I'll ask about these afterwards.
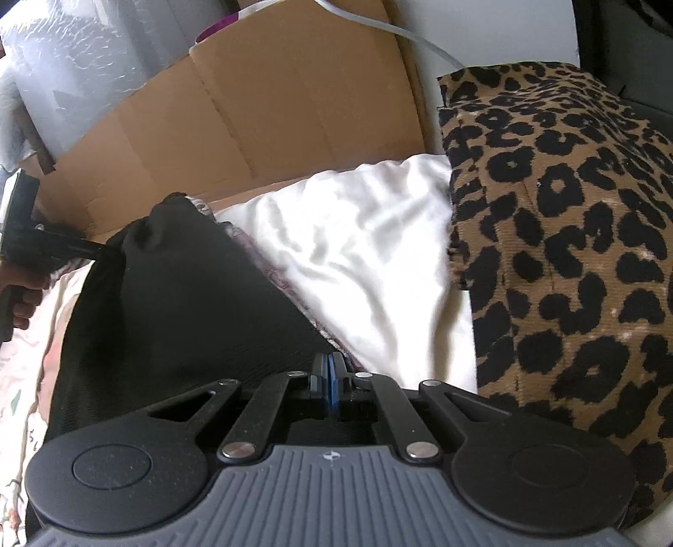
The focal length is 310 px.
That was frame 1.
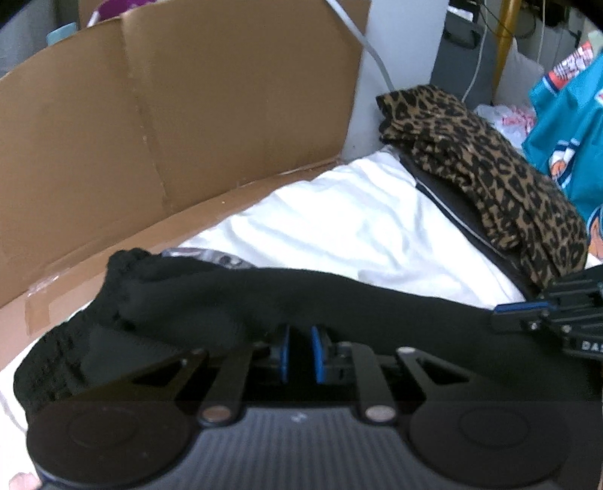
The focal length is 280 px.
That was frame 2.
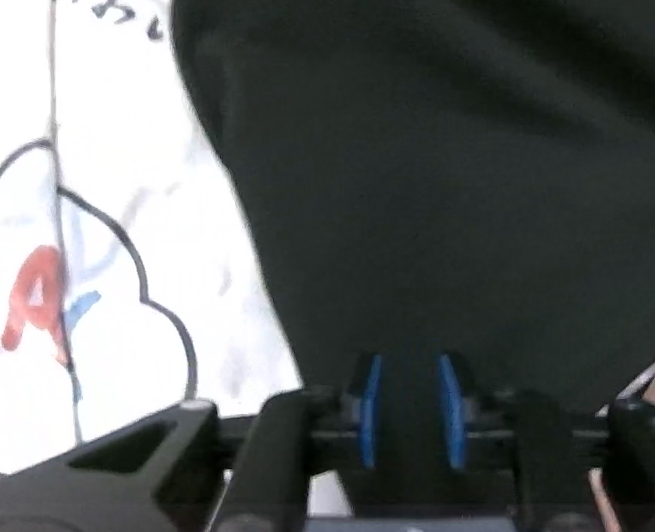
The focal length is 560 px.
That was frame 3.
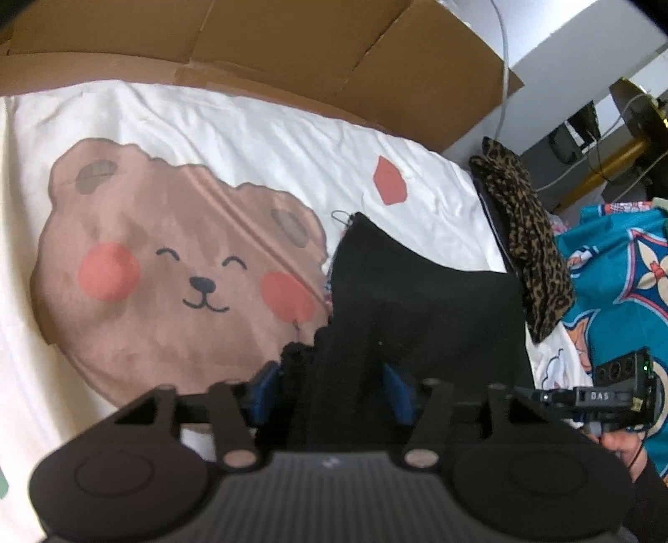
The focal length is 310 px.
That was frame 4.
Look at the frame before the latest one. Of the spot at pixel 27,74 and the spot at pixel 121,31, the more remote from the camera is the spot at pixel 121,31.
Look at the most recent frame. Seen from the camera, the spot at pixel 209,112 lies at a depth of 23.8 cm.
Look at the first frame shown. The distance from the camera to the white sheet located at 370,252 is 22.5 cm.
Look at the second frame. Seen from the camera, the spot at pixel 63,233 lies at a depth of 24.2 cm.
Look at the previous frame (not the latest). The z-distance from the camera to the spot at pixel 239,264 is 22.7 cm.
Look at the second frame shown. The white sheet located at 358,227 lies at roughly 25.9 cm from the camera.
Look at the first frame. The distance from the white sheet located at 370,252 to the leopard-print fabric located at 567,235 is 14.5 cm.
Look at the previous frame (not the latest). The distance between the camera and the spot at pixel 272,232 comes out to 22.8 cm.
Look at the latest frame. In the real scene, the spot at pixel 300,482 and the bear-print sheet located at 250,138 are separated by 27.7 cm, point to point.
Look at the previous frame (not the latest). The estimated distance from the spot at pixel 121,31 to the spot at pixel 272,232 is 11.5 cm.
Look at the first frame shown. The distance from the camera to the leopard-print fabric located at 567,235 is 9.3 cm.
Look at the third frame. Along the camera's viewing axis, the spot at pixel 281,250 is 22.7 cm out.
